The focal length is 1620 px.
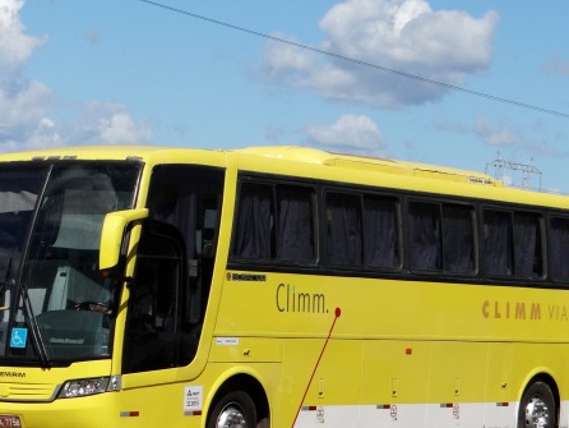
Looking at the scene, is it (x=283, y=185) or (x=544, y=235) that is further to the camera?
(x=544, y=235)

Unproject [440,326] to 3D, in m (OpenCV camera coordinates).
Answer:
(2.05, 1.47, 21.16)

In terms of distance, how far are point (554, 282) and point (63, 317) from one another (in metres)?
9.07

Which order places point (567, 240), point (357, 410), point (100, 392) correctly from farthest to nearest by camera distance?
point (567, 240) > point (357, 410) > point (100, 392)

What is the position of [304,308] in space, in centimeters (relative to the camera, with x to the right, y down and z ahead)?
(23, 110, 1887)

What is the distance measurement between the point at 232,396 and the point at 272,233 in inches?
76.0

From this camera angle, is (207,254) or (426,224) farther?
(426,224)

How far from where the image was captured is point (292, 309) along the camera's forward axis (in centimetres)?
1871

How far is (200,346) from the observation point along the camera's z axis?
57.3ft

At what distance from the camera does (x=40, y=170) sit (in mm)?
17371

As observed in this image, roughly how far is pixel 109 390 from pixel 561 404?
363 inches

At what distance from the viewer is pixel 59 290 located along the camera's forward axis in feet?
54.5

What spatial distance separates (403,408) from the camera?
808 inches

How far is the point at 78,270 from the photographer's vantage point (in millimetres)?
16592

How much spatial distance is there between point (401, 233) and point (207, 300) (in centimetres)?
381

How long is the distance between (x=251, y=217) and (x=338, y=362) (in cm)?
241

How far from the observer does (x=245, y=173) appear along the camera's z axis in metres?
18.2

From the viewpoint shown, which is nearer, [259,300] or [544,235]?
[259,300]

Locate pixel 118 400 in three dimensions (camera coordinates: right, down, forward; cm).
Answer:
(-169, 189, 1640)

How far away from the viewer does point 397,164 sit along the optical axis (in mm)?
21365

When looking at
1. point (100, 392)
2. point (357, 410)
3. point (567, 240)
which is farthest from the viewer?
point (567, 240)

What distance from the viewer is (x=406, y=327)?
20.5 meters

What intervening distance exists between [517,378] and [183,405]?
22.9ft
